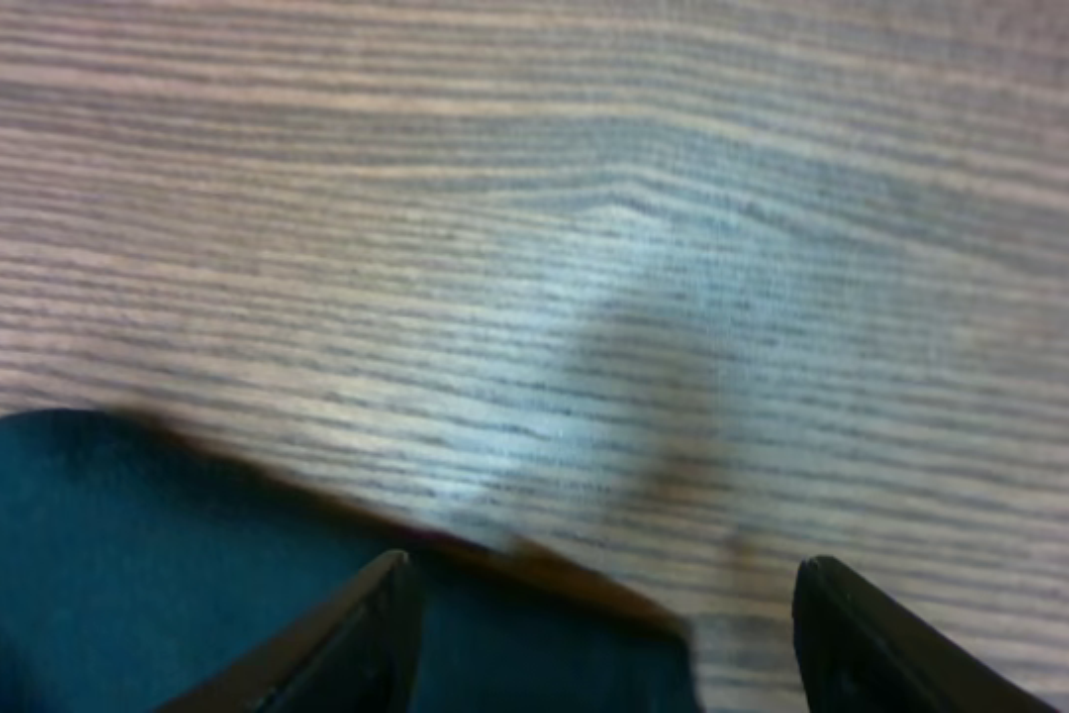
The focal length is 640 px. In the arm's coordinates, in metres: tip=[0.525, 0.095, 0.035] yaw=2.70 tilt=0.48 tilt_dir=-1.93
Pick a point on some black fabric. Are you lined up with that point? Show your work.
Black fabric: at (157, 557)
Spot straight below the gripper: (613, 529)
Gap right in the picture: about -0.093 m
Gap up in the picture: about -0.005 m
Picture right, in the arm's axes = (cos(yaw), sin(yaw)) = (cos(2.70), sin(2.70)) = (-0.904, 0.427)
Picture up, in the arm's axes = (-sin(yaw), cos(yaw)) = (-0.427, -0.904)
Move = gap right * picture right + gap up * picture up = -0.093 * (-0.904, 0.427) + (-0.005) * (-0.427, -0.904) = (0.086, -0.035) m
New position = tip + move = (0.525, 0.095) + (0.086, -0.035) = (0.611, 0.060) m
Distance to move = sqrt(0.086^2 + (-0.035)^2) = 0.093 m
Lined up (within 0.02 m)? 0.093 >= 0.02, so no
